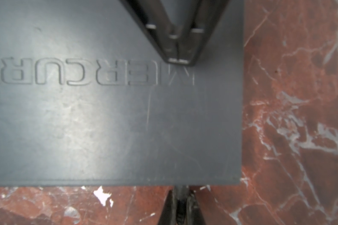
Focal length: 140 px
The depth at the thin black plug at (x=180, y=208) is 0.086 m.
